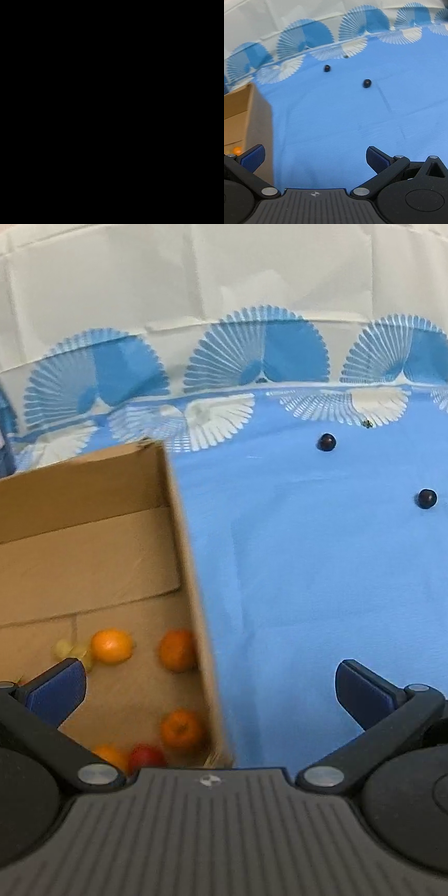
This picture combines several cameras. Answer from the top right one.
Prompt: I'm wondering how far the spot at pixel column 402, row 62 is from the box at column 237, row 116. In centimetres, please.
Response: 65.3 centimetres

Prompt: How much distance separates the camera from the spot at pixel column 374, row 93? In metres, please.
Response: 0.469 metres

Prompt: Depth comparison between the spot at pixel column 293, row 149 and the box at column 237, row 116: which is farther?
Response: The box at column 237, row 116

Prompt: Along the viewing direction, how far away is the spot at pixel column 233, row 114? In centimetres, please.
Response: 51.0 centimetres

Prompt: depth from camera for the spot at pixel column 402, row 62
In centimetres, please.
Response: 52.3 centimetres

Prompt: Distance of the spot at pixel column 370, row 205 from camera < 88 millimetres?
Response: Yes

